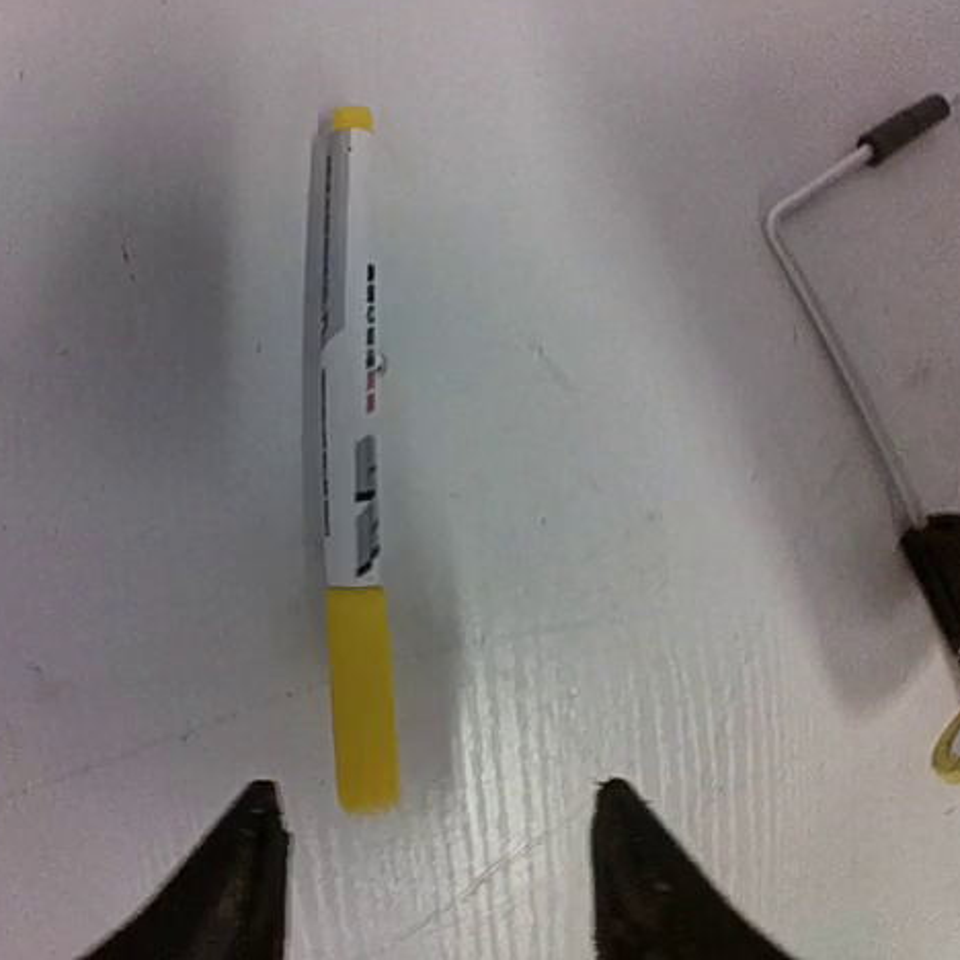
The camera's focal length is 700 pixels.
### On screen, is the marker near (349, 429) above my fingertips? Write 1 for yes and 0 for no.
1.

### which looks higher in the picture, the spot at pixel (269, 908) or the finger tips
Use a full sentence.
The finger tips are higher in the picture.

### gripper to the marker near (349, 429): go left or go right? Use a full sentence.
Relative to the end effector, the marker near (349, 429) falls on the left.

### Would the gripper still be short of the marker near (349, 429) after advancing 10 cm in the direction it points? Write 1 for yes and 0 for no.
0

